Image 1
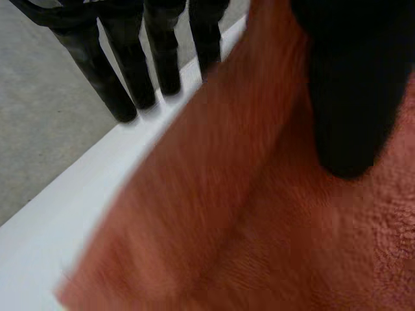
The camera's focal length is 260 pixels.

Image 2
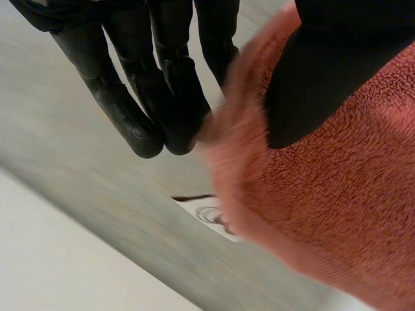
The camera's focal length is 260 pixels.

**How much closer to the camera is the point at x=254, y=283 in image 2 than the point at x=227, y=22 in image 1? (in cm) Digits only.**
15.4

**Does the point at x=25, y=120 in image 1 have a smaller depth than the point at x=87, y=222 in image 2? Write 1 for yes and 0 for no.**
1

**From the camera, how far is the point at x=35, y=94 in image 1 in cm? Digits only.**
43.3

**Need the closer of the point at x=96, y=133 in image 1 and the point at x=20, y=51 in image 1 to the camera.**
point at x=20, y=51 in image 1

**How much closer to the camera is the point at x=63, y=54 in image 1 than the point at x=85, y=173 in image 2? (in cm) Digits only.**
8.4

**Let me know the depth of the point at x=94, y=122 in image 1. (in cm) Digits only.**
50.0

